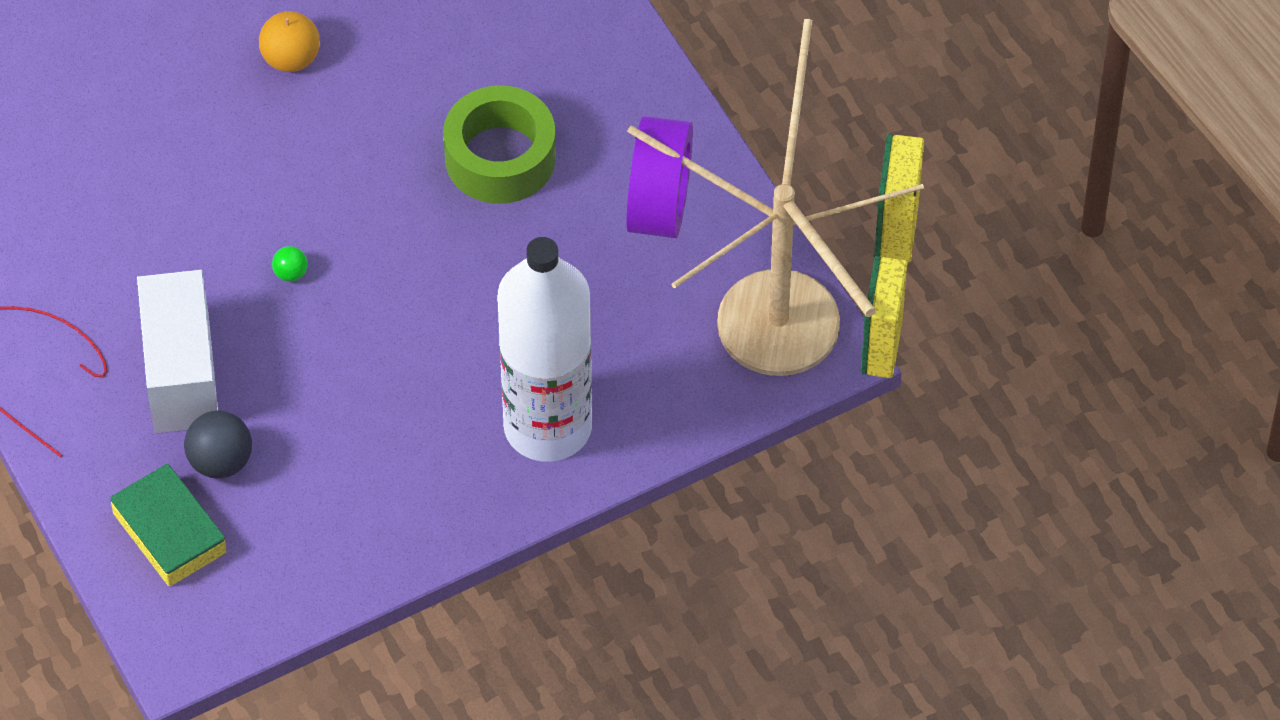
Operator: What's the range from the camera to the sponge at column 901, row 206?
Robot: 4.65 m.
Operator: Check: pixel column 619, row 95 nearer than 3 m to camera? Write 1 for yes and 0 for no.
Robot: 0
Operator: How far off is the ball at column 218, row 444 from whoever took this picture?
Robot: 4.65 m.
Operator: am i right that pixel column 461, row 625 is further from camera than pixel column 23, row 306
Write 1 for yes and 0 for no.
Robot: 1
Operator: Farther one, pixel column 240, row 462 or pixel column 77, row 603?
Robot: Pixel column 77, row 603.
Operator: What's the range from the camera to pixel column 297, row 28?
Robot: 4.92 m.
